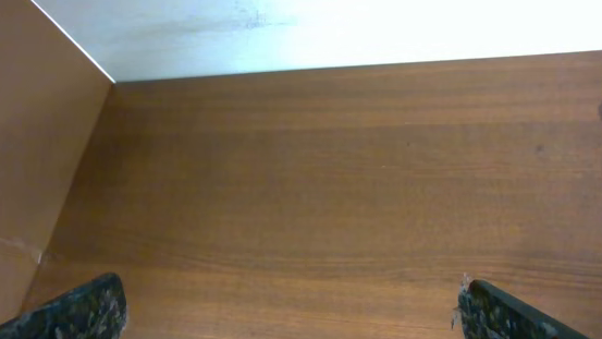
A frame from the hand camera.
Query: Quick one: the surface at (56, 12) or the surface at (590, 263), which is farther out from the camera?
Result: the surface at (56, 12)
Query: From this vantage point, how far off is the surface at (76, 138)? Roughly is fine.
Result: approximately 745 millimeters
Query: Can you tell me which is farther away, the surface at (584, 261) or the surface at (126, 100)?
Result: the surface at (126, 100)
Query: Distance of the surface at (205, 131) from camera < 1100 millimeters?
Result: yes
